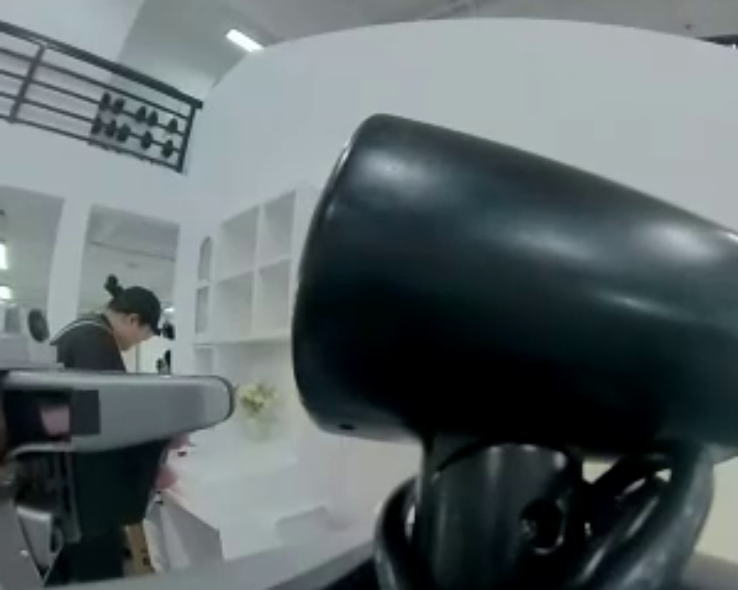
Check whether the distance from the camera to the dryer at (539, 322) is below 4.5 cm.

no

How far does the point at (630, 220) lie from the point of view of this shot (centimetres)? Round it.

7 cm

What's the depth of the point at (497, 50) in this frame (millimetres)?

1187 mm

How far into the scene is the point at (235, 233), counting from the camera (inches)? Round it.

69 in

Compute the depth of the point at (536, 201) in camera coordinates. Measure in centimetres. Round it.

7 cm

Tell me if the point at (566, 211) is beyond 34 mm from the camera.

yes

